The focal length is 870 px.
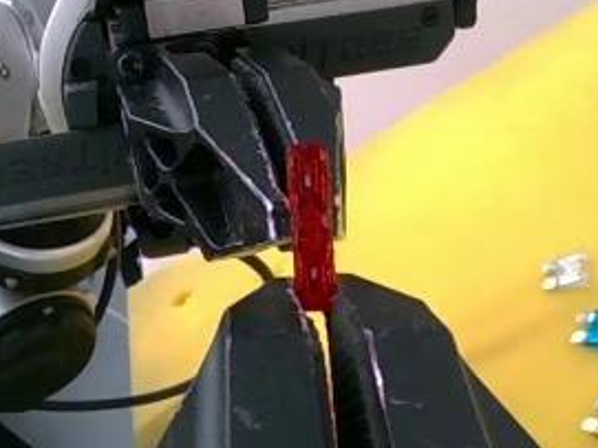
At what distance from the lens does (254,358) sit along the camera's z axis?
0.074 meters

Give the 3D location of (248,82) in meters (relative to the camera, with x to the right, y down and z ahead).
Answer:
(-0.009, -0.023, 0.143)

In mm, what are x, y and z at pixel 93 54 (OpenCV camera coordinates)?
(-43, -35, 178)

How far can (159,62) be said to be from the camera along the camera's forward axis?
0.524ft

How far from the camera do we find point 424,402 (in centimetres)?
7.1

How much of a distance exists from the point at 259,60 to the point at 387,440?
0.313ft

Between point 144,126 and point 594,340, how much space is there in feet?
0.845

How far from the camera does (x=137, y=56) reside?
163 mm

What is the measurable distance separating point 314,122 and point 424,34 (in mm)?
69

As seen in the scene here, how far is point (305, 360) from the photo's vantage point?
74 mm

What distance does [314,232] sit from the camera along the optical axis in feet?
0.313

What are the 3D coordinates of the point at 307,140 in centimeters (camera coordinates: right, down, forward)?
(0.1, -1.2, 12.3)

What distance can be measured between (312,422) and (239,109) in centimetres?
7.5

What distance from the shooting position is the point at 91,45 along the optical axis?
0.582ft

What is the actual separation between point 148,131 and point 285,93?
0.095 feet

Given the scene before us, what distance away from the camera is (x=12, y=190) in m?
0.167

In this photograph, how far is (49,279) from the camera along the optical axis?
0.356 metres

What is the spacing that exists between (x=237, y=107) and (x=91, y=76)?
0.057m
